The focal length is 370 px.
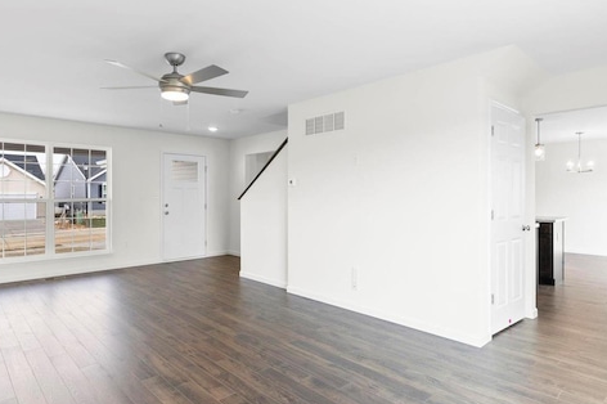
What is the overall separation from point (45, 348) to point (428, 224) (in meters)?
3.62

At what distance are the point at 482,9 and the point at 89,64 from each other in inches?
127

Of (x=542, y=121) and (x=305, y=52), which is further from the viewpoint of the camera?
(x=542, y=121)

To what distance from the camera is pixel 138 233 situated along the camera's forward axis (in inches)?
261

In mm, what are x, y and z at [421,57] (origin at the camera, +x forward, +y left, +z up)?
(3376, -1019, 1270)

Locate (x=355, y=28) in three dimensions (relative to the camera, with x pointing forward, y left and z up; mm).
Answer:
(2772, -372, 1266)

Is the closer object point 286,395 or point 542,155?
point 286,395

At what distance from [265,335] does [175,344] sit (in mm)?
814

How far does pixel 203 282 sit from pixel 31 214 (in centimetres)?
291

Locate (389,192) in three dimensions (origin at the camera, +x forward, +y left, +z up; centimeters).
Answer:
(400, -88, 10)

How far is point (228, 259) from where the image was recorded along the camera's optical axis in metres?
7.58

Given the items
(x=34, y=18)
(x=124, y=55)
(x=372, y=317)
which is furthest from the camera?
(x=372, y=317)

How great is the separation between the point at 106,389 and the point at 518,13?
3736 millimetres

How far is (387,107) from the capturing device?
399 centimetres

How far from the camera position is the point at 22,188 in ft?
17.8

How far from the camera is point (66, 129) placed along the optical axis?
5.75m

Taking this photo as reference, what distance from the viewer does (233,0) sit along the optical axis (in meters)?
2.29

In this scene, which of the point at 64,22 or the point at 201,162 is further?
the point at 201,162

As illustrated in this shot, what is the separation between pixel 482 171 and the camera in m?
3.42

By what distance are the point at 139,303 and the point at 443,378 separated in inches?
133

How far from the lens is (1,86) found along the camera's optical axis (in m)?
3.88

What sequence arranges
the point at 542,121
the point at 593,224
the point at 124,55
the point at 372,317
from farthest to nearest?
the point at 593,224 > the point at 542,121 > the point at 372,317 > the point at 124,55

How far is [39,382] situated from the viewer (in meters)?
2.47
